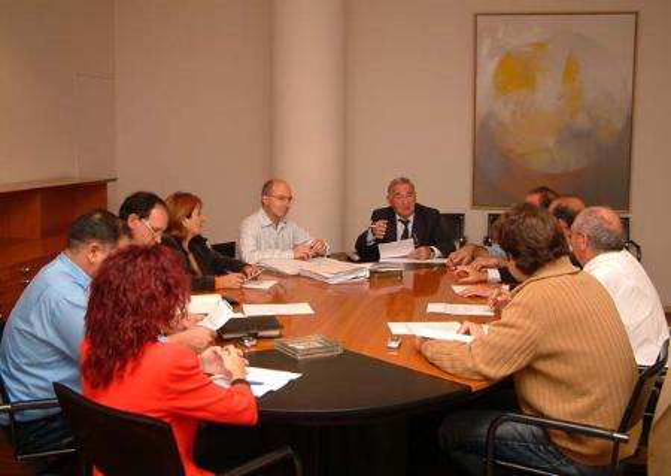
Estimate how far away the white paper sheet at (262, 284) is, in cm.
414.1
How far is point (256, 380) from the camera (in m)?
2.443
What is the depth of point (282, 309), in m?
3.520
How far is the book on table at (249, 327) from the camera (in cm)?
299.0
